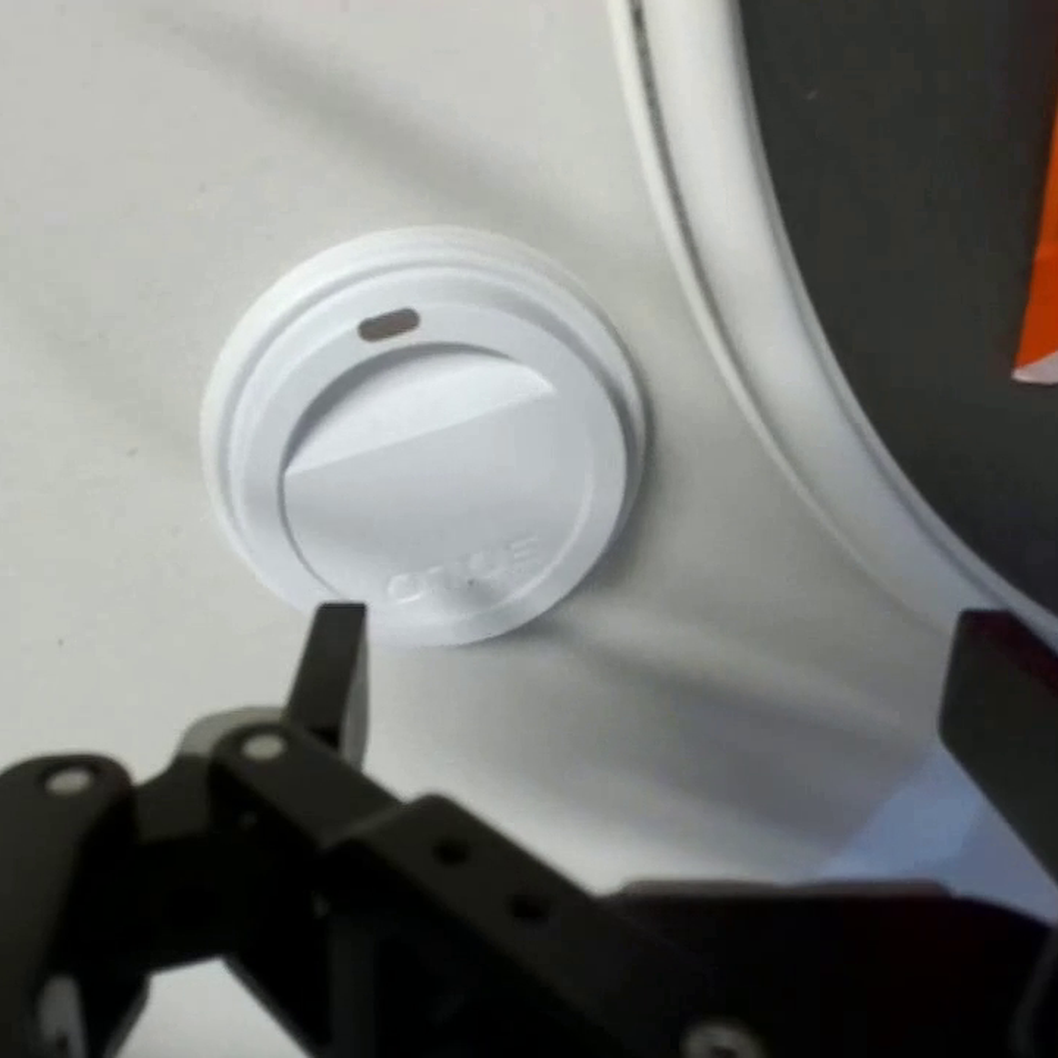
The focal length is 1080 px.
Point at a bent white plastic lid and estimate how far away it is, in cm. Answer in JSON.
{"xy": [420, 409], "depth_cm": 21.1}
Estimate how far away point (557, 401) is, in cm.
21.3
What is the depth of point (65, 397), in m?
0.205
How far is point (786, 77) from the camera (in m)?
0.177
